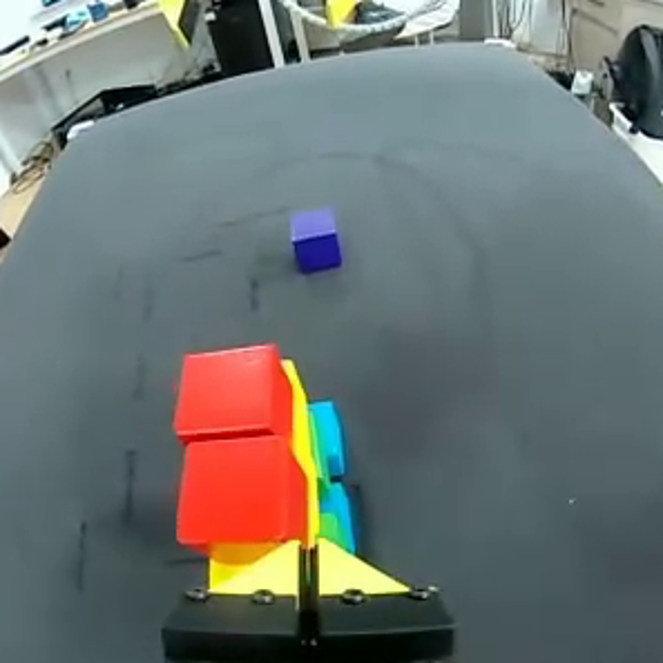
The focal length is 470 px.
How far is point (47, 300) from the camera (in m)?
0.377
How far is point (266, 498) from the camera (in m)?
0.118
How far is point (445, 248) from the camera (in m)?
0.319
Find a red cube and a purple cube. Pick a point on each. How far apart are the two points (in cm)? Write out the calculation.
Red cube: pixel (242, 485), depth ≈ 12.1 cm
Purple cube: pixel (315, 233), depth ≈ 30.5 cm
Offset in the image plane ≈ 12.3 cm
Depth offset = 30.5 − 12.1 = 18.4 cm
Straight-line distance = √(offset in the image plane² + depth offset²) = √(12.3² + 18.4²) = 22.1 cm
